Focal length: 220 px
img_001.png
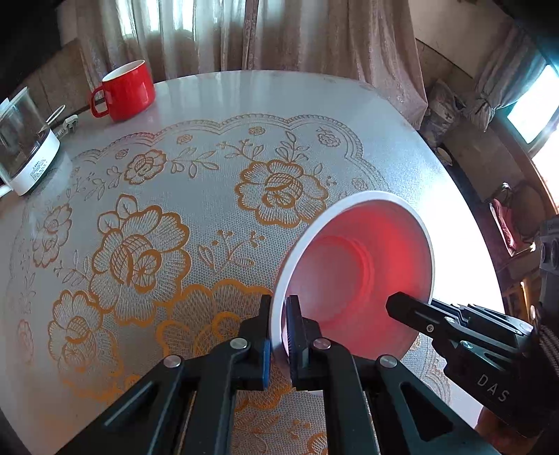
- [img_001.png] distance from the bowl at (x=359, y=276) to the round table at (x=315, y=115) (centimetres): 25.4
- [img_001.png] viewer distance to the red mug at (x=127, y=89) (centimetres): 20.2
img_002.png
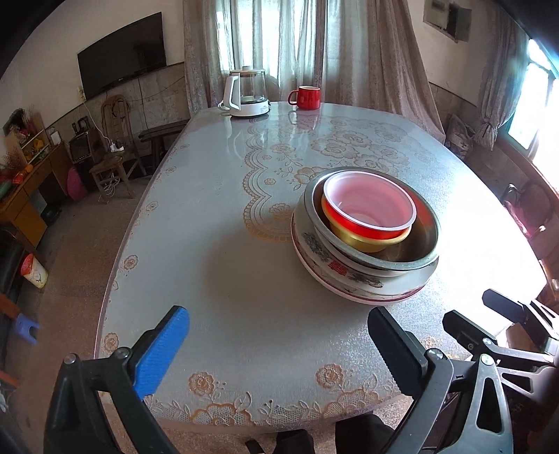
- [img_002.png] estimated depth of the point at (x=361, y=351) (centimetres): 19.2
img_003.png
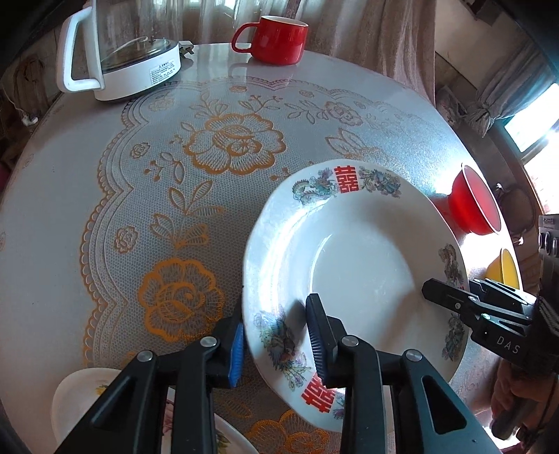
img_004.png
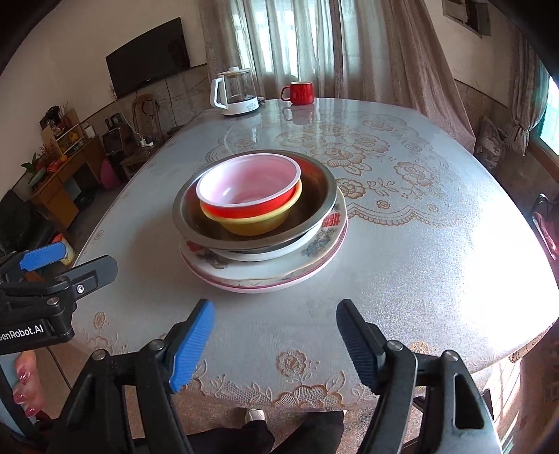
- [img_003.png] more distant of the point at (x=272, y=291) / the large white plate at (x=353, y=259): large white plate at (x=353, y=259)
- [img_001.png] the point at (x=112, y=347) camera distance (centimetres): 12.8
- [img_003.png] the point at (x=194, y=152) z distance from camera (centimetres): 16.5
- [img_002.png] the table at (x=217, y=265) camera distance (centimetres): 25.8
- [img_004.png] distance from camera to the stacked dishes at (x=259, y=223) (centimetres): 20.0
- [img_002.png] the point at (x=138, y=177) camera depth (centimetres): 183.5
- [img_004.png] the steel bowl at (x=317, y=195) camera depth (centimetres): 22.1
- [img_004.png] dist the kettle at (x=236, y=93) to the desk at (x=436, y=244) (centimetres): 70.8
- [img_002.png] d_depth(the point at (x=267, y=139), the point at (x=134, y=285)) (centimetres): 25.6
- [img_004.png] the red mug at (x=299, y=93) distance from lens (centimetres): 62.8
